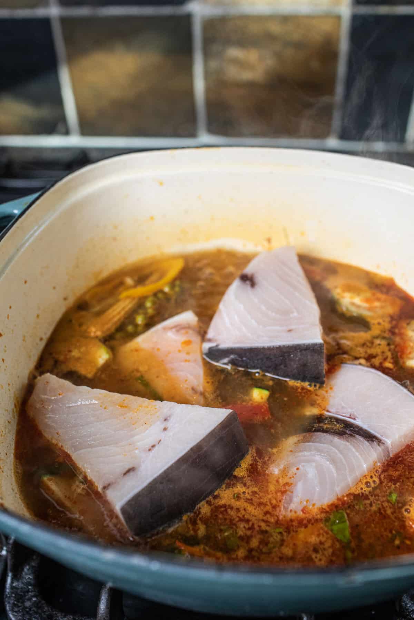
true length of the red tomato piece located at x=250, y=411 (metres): 0.027
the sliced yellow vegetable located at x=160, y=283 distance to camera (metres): 0.543
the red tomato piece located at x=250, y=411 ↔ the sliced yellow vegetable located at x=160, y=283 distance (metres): 0.136
